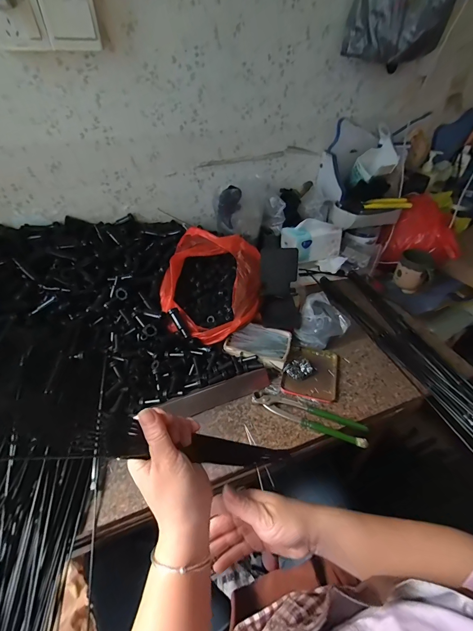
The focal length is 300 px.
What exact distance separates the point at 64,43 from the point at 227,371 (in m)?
0.666

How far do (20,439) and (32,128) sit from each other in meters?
0.615

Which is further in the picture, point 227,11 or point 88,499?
point 227,11

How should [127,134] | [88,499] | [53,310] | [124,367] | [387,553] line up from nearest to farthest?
[387,553], [88,499], [124,367], [53,310], [127,134]

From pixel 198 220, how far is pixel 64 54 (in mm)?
441

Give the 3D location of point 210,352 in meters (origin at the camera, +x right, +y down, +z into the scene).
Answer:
(-0.052, 0.073, 0.590)

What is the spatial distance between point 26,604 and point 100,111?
2.707ft

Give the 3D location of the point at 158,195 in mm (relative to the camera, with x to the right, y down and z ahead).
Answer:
(-210, -323, 795)

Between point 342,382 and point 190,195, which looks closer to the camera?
point 342,382

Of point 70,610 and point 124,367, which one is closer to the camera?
point 124,367

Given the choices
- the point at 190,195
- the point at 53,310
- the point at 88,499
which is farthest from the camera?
the point at 190,195

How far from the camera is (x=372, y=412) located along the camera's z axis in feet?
1.749

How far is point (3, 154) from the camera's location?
0.631 metres

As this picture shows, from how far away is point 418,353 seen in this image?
613mm

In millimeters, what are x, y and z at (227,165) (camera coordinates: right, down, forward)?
(-25, -409, 810)

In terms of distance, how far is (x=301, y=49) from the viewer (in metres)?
0.699

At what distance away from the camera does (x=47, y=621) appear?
0.335 metres

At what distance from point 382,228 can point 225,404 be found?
0.696 metres

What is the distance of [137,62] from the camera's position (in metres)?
0.609

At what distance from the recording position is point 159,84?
0.648m

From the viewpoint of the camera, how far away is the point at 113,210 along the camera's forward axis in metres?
0.779

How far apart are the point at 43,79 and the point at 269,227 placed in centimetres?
57.9

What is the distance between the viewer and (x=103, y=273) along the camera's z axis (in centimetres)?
68.6
